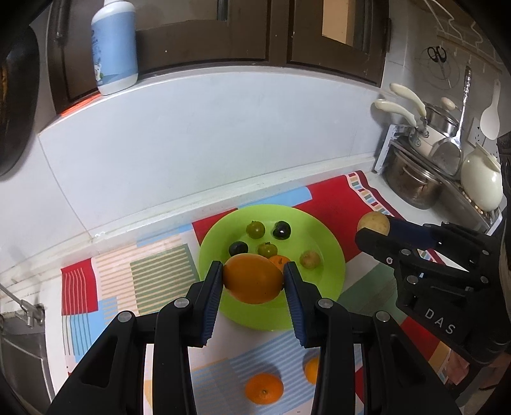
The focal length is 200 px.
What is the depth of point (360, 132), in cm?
39.1
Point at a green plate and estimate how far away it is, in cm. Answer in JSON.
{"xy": [309, 234], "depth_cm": 31.5}
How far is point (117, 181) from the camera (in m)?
0.23
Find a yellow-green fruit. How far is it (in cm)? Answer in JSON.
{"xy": [375, 221], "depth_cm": 13.0}
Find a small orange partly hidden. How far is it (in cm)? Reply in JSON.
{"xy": [252, 280], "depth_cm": 9.7}
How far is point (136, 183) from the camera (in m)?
0.24
